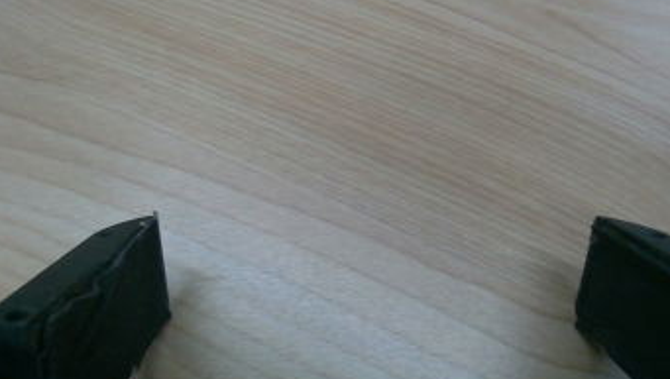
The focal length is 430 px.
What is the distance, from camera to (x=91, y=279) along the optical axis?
0.204ft

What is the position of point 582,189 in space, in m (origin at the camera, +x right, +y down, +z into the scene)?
(0.064, 0.000, 0.111)

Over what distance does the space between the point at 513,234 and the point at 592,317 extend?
0.025 meters

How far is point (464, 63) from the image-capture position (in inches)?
5.17

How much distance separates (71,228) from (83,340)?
56mm

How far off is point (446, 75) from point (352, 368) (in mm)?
87

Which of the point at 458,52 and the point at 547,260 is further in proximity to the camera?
the point at 458,52

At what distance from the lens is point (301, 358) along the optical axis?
3.59 inches

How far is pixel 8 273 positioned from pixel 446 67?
12.9 centimetres

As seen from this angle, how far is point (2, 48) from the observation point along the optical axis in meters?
0.134

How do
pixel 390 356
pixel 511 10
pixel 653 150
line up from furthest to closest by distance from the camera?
pixel 511 10
pixel 653 150
pixel 390 356

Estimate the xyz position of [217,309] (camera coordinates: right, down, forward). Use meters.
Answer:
(-0.027, 0.027, 0.096)

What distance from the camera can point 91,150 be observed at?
0.116 m

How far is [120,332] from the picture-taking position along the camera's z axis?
0.068 metres

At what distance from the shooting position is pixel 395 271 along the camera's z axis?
10.0 centimetres

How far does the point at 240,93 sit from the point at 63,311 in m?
0.083

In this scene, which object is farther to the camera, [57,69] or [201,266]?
[57,69]

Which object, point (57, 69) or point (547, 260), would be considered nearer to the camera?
point (547, 260)

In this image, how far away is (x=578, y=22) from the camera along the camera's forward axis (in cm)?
14.0

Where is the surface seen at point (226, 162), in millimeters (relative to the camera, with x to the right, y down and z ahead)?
(-29, -7, 114)

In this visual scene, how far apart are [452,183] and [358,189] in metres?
0.025

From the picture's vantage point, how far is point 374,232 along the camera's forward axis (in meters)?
0.105

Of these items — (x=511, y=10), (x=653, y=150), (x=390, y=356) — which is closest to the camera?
(x=390, y=356)
